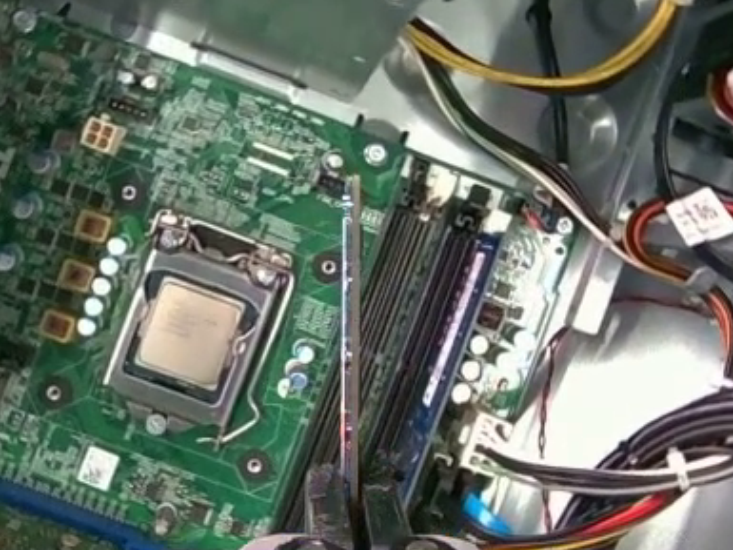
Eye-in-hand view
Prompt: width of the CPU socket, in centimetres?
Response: About 4.8 centimetres.

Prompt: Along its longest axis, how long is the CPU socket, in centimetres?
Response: Around 6.7 centimetres, longest side.

